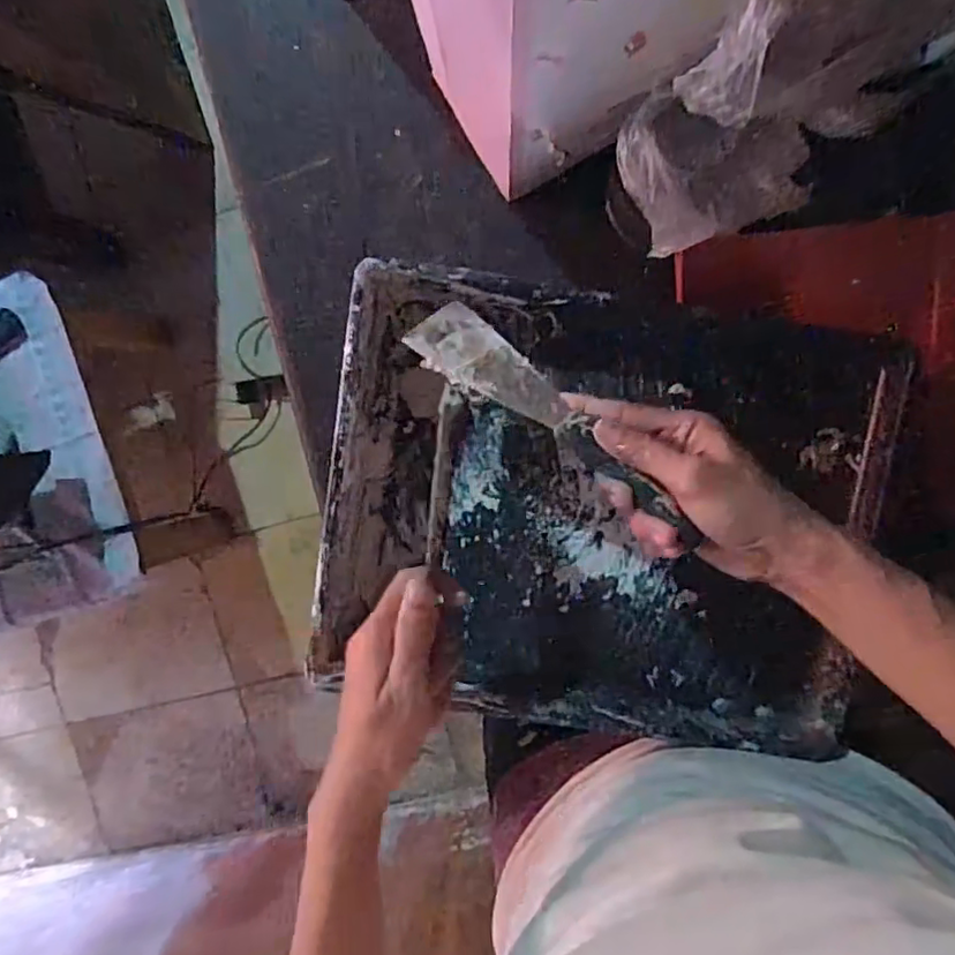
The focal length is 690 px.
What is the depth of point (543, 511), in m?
0.415
